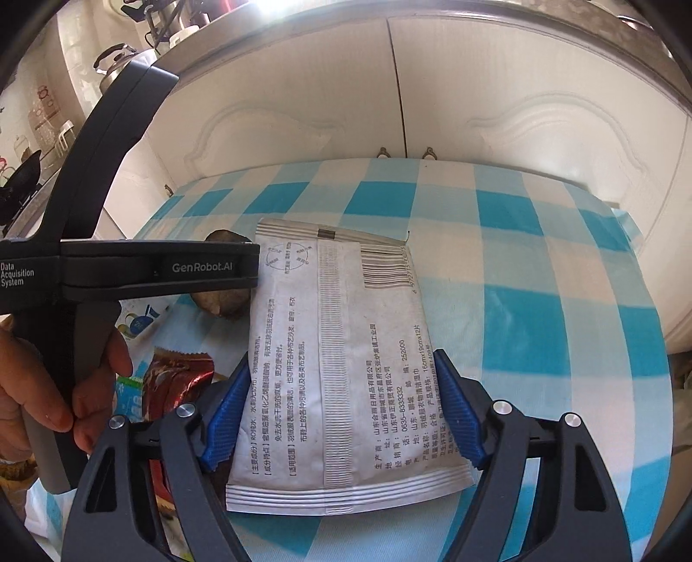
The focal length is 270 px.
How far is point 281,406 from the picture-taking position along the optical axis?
8.7cm

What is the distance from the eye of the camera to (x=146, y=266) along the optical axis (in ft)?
0.238

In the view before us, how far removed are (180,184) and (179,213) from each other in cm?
14.4

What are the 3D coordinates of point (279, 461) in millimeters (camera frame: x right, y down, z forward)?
(-23, 60, 75)

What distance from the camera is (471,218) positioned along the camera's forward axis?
18.8 centimetres

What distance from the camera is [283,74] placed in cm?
21.5

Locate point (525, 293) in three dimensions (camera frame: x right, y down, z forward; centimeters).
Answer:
(10.9, 0.4, 13.8)

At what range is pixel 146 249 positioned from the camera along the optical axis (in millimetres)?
72

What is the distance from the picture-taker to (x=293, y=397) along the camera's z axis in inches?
3.54

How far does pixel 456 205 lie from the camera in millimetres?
200

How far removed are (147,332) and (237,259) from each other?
144 millimetres

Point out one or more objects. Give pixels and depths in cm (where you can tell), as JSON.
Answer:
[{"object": "small green-blue packet", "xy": [129, 396]}, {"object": "grey-white printed sachet", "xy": [341, 359], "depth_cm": 10.3}]

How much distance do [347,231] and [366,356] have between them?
0.073m

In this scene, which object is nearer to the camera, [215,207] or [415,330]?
[415,330]

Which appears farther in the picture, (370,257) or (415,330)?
(370,257)

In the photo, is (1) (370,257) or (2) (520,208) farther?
(2) (520,208)

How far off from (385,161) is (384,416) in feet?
0.834

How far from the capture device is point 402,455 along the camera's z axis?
3.28 inches
